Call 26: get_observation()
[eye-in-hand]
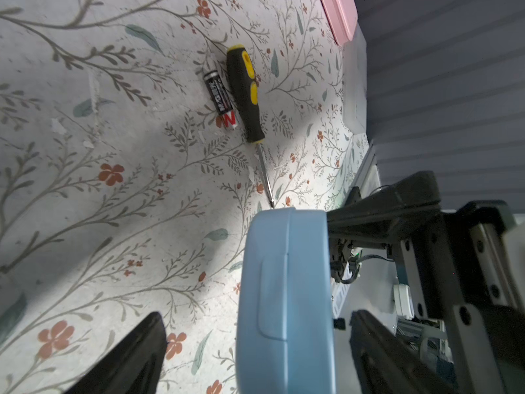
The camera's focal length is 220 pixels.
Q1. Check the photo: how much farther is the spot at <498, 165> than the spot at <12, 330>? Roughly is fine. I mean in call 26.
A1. 41 centimeters.

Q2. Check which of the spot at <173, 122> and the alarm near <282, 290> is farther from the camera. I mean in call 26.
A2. The spot at <173, 122>.

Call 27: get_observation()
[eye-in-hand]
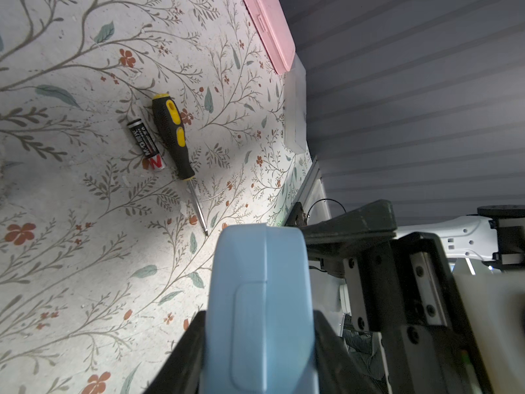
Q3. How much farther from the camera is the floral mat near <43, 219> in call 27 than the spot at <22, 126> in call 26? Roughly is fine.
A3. 4 centimeters.

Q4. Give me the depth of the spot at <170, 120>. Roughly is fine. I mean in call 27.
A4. 21 centimeters.

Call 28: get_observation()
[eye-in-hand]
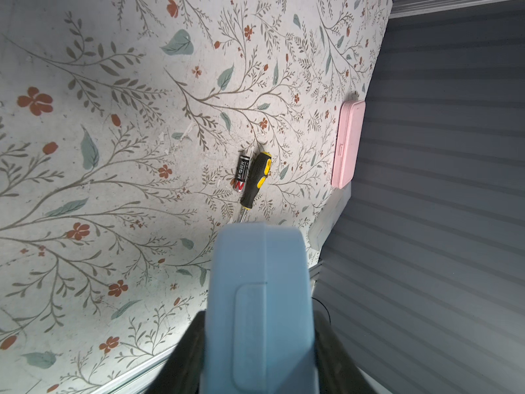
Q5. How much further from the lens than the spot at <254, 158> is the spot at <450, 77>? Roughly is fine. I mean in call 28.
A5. 22 centimeters.

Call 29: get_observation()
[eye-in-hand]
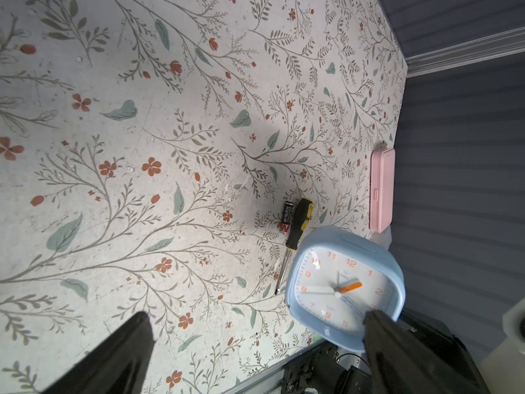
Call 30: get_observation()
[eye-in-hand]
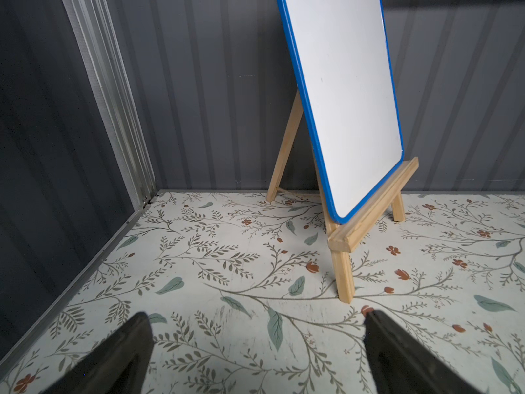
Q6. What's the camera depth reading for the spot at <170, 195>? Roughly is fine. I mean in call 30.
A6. 44 centimeters.

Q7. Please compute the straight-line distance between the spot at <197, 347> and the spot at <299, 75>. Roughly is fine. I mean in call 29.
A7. 37 centimeters.

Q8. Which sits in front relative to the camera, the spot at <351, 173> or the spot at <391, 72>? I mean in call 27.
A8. The spot at <391, 72>.

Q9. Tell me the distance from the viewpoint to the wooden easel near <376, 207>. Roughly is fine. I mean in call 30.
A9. 24 centimeters.

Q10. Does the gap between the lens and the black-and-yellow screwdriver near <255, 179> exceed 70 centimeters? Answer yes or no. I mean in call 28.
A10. No.

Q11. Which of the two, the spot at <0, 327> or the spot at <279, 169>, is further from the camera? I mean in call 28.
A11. The spot at <279, 169>.

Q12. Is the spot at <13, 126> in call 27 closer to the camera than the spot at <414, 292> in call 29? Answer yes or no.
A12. Yes.

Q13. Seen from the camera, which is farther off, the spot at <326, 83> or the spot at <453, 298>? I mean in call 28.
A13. The spot at <453, 298>.

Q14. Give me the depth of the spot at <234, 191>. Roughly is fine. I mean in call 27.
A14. 32 centimeters.

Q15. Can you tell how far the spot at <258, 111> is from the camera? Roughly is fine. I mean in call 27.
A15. 39 centimeters.

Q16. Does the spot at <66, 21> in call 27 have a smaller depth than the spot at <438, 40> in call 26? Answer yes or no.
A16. Yes.

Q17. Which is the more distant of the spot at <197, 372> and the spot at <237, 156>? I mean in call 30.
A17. The spot at <237, 156>.

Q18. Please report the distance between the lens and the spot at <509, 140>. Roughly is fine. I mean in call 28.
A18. 49 centimeters.

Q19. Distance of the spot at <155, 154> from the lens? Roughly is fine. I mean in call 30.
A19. 45 centimeters.

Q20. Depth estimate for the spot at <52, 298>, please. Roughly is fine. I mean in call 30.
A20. 27 centimeters.

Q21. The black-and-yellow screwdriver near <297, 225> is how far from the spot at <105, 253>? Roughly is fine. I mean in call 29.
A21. 25 centimeters.

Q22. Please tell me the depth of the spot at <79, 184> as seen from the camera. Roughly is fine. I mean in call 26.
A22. 12 centimeters.

